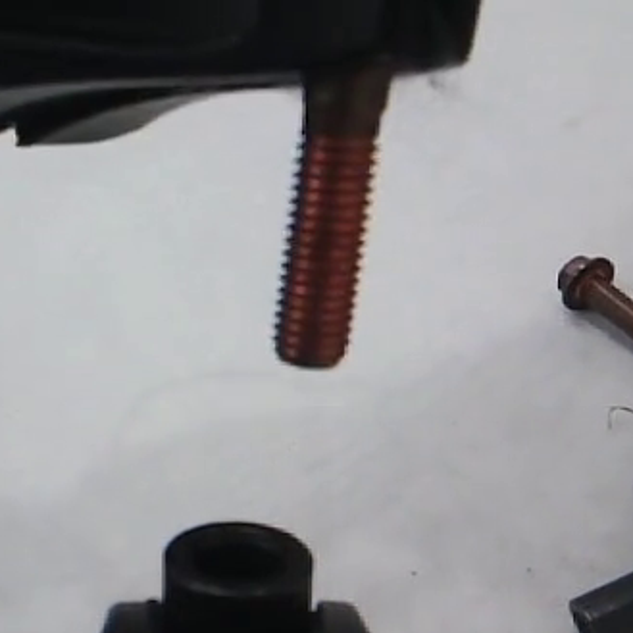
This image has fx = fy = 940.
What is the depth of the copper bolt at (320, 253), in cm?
10.0
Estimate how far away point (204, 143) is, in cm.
50.0
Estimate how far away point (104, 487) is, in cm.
34.6
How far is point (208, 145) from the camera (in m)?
0.50
